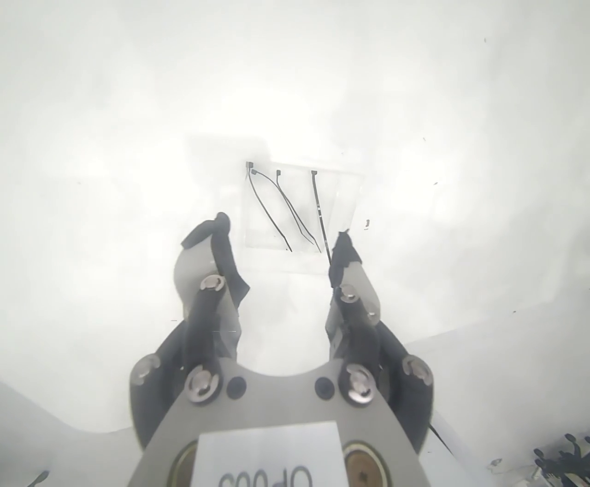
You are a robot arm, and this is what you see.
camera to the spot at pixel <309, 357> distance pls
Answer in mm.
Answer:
It's about 295 mm away.
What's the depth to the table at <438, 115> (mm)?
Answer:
Roughly 186 mm.
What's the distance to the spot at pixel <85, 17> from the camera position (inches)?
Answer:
Looks like 5.5 in.
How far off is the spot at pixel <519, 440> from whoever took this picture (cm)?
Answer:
Roughly 203.3 cm from the viewpoint.
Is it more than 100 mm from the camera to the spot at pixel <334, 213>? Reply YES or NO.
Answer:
YES
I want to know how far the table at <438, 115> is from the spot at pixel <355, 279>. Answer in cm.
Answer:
roughly 18.8 cm
